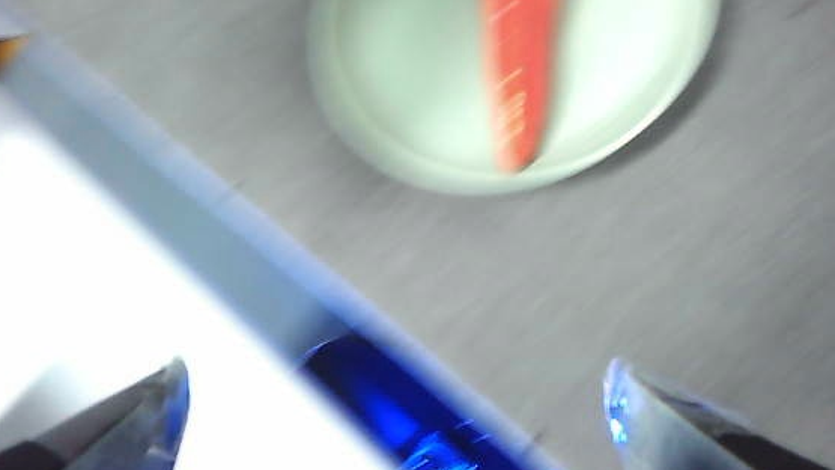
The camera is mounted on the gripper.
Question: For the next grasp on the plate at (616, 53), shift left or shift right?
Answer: right

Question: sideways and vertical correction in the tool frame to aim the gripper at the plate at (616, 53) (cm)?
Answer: right: 10.9 centimetres, up: 4.0 centimetres

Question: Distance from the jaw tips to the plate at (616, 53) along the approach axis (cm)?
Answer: 24.2 centimetres

